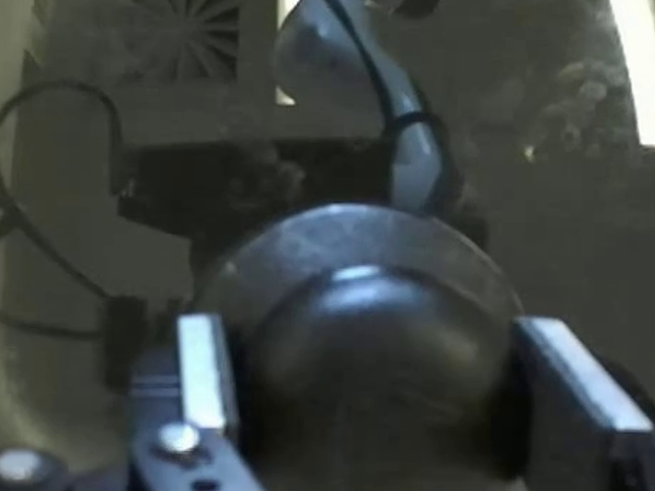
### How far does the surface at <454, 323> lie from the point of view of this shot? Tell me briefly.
Roughly 0.16 m.

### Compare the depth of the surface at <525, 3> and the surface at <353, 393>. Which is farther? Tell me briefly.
My answer is the surface at <525, 3>.

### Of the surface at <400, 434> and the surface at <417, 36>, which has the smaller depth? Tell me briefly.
Going with the surface at <400, 434>.

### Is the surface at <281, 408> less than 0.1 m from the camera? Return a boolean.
False

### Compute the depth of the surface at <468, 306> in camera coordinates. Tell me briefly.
0.16 m, roughly.

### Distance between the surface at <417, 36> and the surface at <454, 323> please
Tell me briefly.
0.07 m or so.

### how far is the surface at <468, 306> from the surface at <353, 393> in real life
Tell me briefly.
0.02 m or so.

